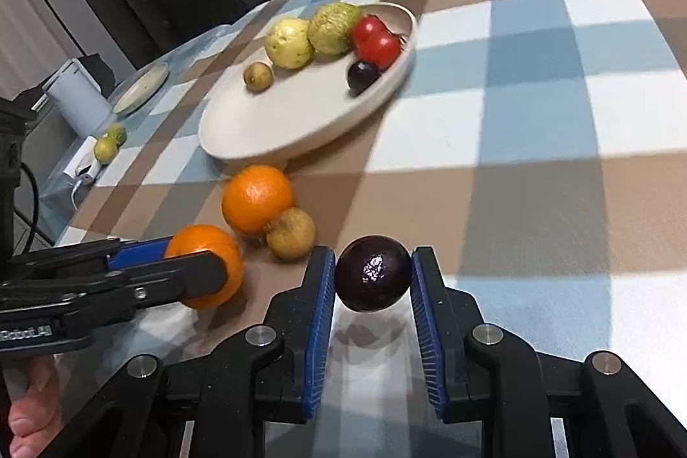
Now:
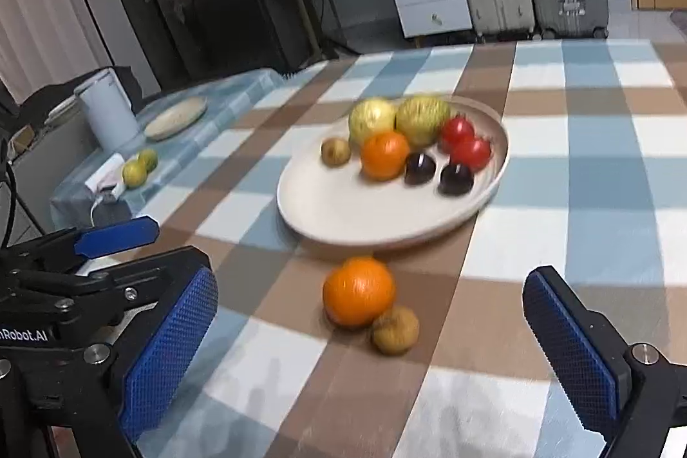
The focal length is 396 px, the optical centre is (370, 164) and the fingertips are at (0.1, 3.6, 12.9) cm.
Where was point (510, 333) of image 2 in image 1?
[411, 220]
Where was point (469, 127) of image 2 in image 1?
[379, 26]
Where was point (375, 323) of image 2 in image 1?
[266, 228]
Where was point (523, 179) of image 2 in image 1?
[439, 67]
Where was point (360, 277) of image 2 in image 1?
[249, 184]
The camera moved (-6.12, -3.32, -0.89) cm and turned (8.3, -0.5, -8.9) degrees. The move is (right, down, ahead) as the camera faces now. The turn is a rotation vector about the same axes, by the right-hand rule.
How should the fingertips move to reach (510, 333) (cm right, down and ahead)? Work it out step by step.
Match in image 1: (411, 220)
Lens distortion: too large to triangulate
Estimated depth ≈ 19.4 cm
Right of the camera ≈ 7.7 cm
Down from the camera ≈ 9.3 cm
From the fingertips = (right, down, depth) − fingertips = (7.7, 9.3, 19.4) − (0.1, 3.6, 12.9) = (7.6, 5.7, 6.5) cm
Is that point where the fingertips would close? no
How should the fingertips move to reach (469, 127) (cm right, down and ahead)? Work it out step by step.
Match in image 1: (379, 26)
Lens distortion: small
Without the rotation = (379, 26) rotated by (-8.3, 0.5, 8.9) degrees = (398, 91)
Shift in x = 398 − 469 = -71 px
Pixels from centre = 398 − 370 = 28 px
Depth = (focal length × move right − pixels from centre × move ahead) ÷ shift = (396 × (-6.12) − 28 × (-0.89)) ÷ (-71) = (-2423.52 − (-24.92)) ÷ (-71) = -2398.6 ÷ (-71) = 33.8 cm
Right of the camera ≈ 8.6 cm
Down from the camera ≈ -3.2 cm
From the fingertips = (right, down, depth) − fingertips = (8.6, -3.2, 33.8) − (0.1, 3.6, 12.9) = (8.5, -6.8, 20.9) cm
Is that point where the fingertips would close? no
